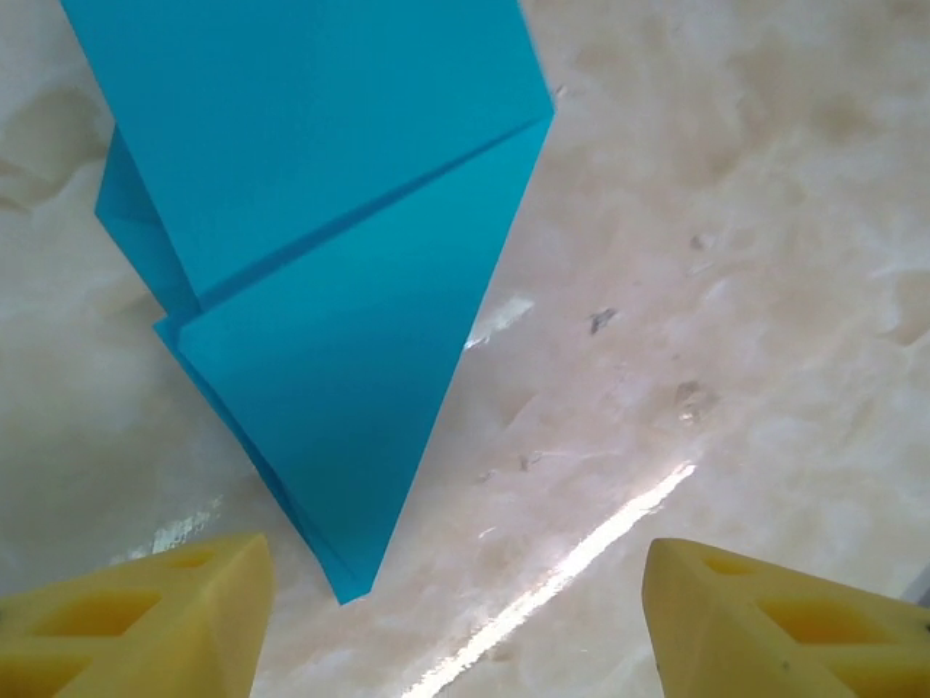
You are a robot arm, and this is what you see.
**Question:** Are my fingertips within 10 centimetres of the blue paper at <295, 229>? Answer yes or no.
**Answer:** yes

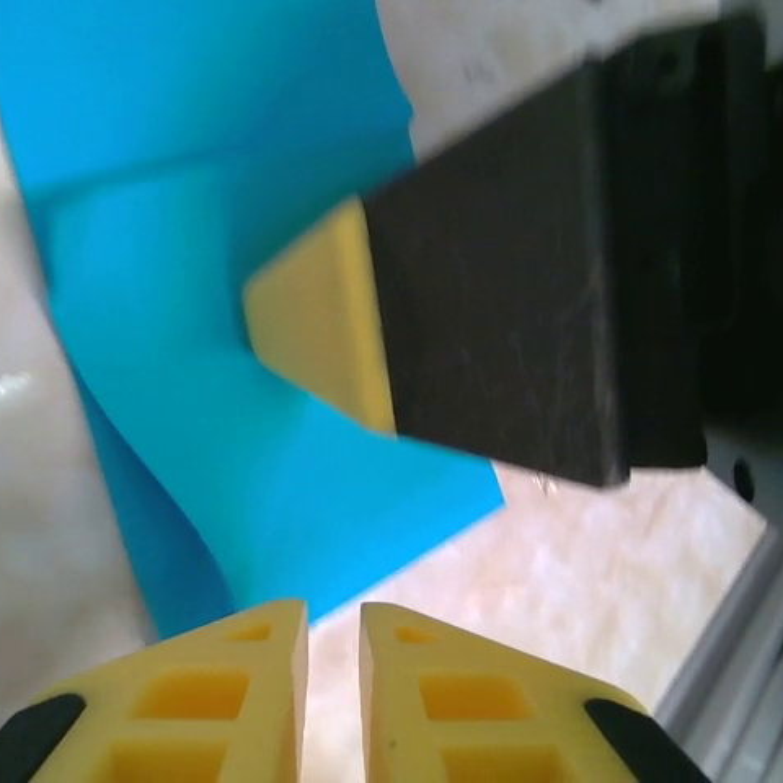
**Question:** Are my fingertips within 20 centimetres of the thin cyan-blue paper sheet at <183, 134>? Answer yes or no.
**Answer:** yes

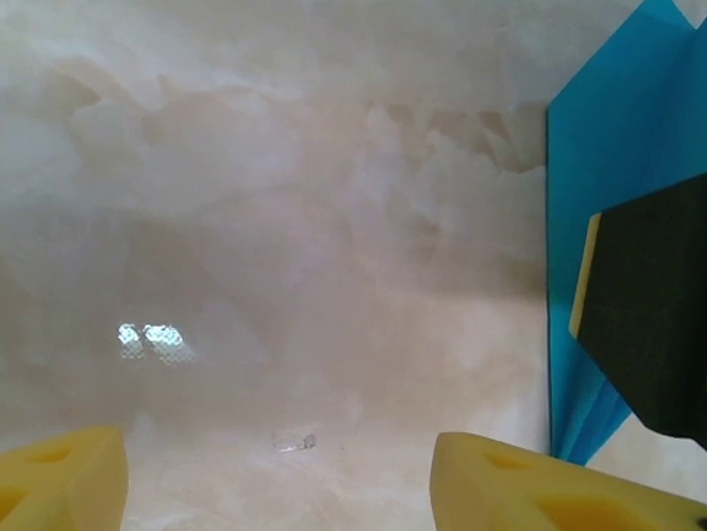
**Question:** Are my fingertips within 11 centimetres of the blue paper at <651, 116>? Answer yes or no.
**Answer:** no

